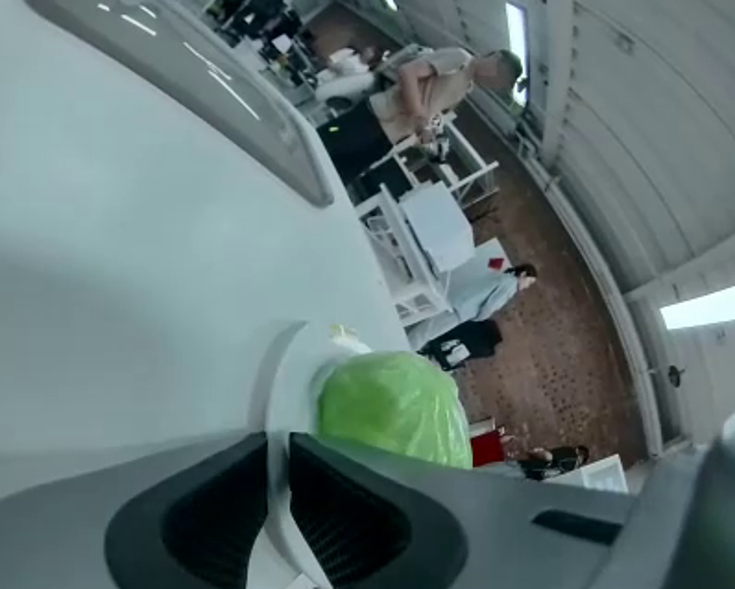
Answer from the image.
### Depth estimate for point (296, 87), please. A rough figure will do.
Roughly 2.8 metres

### Find the distance between point (525, 168) and the camera. A rough figure will do.
Roughly 3.8 metres

### If I'm looking through this camera, how far away is point (276, 493)? A rough figure will do.
Roughly 0.1 metres

### In this photo, does point (246, 43) lie less than 2 metres from the point the shot was taken from? True or false?
False

